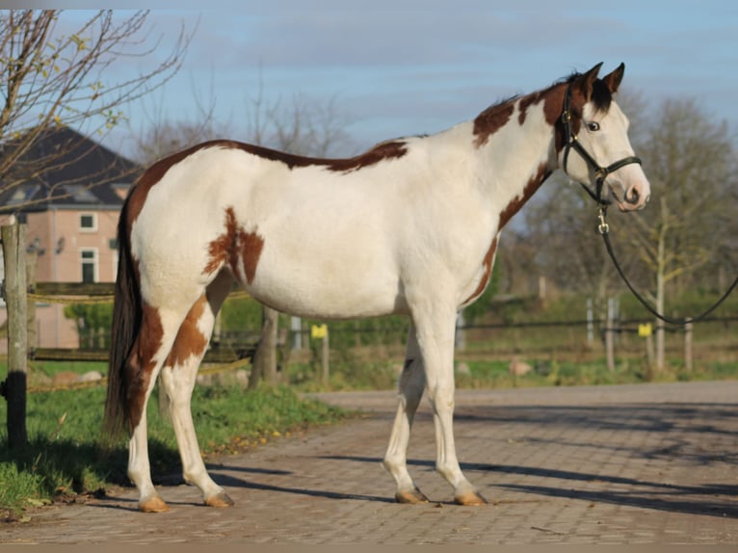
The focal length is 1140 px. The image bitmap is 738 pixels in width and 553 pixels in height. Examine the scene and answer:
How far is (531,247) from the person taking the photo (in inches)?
1842

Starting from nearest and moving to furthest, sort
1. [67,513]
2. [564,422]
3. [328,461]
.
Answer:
[67,513], [328,461], [564,422]

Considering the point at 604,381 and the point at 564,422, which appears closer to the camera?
the point at 564,422

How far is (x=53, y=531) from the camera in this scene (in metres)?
6.50

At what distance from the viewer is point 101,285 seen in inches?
543

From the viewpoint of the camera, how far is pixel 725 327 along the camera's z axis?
32312 mm

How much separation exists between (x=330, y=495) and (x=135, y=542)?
206 centimetres

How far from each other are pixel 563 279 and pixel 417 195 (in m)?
31.2

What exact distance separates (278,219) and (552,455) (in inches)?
162

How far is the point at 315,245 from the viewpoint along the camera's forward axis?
7.34 metres

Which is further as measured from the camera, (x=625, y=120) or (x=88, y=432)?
(x=88, y=432)

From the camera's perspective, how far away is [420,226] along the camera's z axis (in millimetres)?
7289

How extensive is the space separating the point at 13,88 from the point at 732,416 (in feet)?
32.1

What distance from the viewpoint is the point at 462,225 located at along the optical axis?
23.9 ft

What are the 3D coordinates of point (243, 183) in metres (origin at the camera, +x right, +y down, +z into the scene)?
(-0.83, -0.62, 7.52)

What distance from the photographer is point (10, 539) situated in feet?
20.5

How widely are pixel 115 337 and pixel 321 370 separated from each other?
1465 centimetres

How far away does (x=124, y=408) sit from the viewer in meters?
7.55

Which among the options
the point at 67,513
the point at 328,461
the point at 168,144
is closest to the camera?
the point at 67,513

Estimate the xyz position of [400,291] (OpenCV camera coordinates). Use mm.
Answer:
(202, 96, 7324)

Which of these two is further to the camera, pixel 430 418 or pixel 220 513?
pixel 430 418

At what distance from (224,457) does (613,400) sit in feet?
31.0

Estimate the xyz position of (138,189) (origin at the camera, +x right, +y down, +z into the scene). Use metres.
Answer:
(-1.58, -0.60, 7.77)
